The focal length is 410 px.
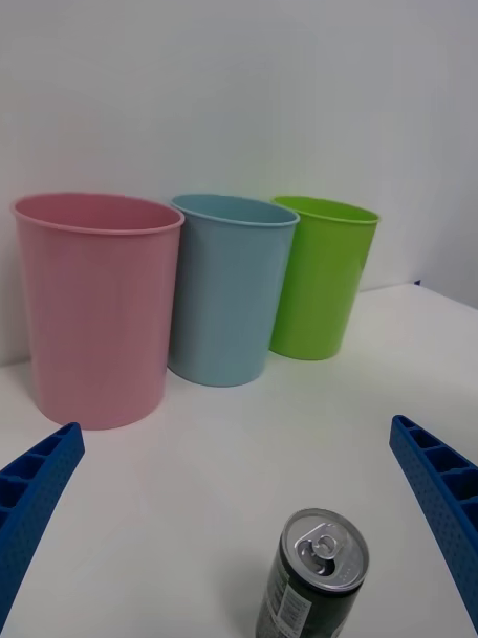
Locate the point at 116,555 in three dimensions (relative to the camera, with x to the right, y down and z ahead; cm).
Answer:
(-9.7, 18.8, 32.6)

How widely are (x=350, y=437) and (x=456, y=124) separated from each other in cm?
72.4

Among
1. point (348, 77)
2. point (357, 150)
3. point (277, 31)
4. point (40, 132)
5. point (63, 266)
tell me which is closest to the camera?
point (63, 266)

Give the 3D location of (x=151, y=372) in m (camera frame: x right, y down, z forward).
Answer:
(-0.097, 0.059, 0.455)

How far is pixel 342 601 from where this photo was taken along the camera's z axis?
229 mm

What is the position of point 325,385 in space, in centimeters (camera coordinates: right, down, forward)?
(12.3, 9.4, 58.5)

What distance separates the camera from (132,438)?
445mm

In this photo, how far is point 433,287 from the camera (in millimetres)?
1120

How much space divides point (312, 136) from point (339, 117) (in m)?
0.060

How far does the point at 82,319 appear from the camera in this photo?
0.384 m

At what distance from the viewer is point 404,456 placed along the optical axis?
5.35 inches

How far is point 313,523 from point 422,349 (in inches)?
21.58

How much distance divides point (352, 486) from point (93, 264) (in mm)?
333

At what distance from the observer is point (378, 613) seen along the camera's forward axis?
312 mm

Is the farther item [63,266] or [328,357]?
[328,357]

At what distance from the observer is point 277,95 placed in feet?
1.893

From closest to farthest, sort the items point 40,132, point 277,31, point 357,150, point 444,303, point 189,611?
point 189,611 → point 40,132 → point 277,31 → point 357,150 → point 444,303

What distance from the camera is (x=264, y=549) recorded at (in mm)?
347

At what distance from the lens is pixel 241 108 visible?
554 mm

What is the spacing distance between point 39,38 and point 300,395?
0.496m

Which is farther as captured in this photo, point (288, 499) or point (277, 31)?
point (277, 31)

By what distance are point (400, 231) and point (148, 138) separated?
2.031ft

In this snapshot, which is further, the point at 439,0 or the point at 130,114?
the point at 439,0
